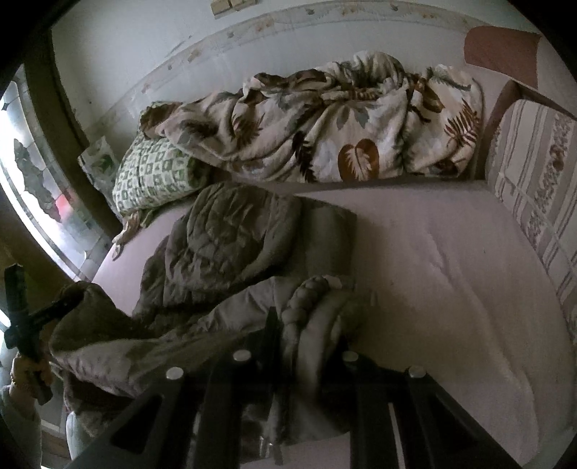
need distance pixel (278, 176) to pixel (437, 317)
Measure in cm. about 51.6 centimeters
Guess how far pixel (351, 129) is from the lens. Measure in cm. about 50.0 centimeters
What's the depth of pixel (404, 76) in this frame? Measure in cm. about 46.8 centimeters
What's the z-distance of pixel (278, 176) from the camera? Measure in cm. about 59.8 centimeters
I'd like the distance from the camera to pixel (303, 245). Measure in cm. about 36.5 centimeters
Distance, pixel (351, 129) to pixel (303, 245)? Measure in cm. about 35.8 centimeters
Find the distance between pixel (437, 317) and the camera. Measure in cm. about 29.0 centimeters
